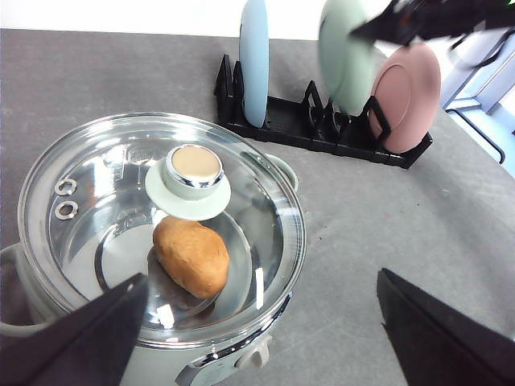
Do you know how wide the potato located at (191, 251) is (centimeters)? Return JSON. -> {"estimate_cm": 6.1}
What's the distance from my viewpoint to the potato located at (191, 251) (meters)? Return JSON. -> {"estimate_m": 0.347}
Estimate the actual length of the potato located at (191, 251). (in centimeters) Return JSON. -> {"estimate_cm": 8.7}
